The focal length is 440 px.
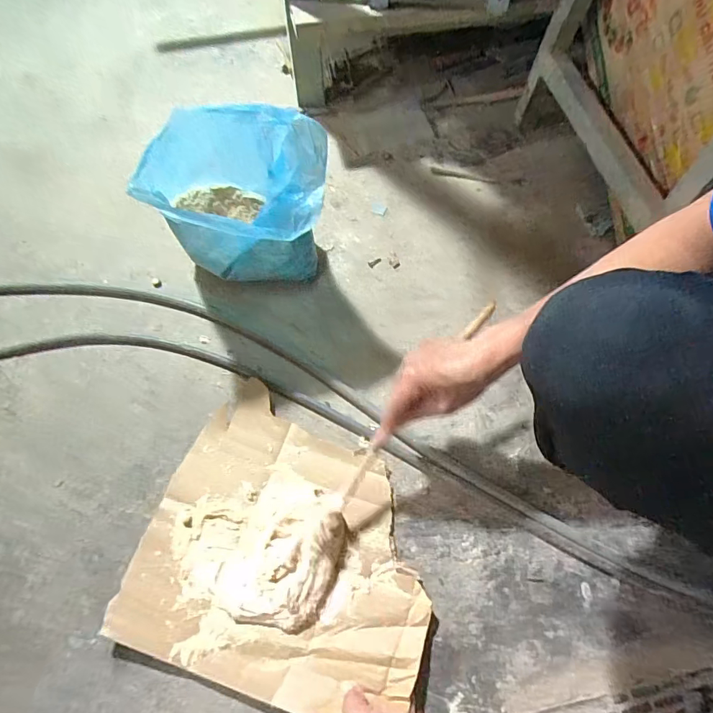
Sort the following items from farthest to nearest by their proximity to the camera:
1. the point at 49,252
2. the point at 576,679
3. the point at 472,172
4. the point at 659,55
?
1. the point at 472,172
2. the point at 49,252
3. the point at 659,55
4. the point at 576,679

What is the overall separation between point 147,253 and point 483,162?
0.546 metres

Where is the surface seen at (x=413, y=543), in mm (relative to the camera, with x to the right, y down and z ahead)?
(59, 193, 458)

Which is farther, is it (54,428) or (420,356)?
(54,428)

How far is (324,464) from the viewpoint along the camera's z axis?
492mm

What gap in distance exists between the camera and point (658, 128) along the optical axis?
0.529m

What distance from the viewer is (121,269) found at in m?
0.615

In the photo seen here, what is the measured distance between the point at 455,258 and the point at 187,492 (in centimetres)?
46.1

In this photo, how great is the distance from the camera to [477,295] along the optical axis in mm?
606

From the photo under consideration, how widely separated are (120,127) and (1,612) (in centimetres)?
70.2

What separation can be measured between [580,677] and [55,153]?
0.967 m

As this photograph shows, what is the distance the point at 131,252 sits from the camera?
62.9 cm

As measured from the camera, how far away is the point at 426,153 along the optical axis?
2.374 ft

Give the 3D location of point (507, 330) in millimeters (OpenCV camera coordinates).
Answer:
(137, -23, 402)

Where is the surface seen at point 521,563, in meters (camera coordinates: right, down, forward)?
(0.167, 0.210, 0.450)

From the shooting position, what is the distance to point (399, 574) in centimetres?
43.8

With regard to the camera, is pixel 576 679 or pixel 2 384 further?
pixel 2 384

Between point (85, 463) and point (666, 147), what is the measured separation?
764mm

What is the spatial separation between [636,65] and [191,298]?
64.1 cm

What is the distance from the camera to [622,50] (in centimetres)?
58.1

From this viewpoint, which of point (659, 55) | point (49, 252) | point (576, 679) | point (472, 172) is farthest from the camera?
point (472, 172)

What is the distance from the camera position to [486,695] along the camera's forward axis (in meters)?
0.398

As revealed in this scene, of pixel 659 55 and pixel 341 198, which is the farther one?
pixel 341 198
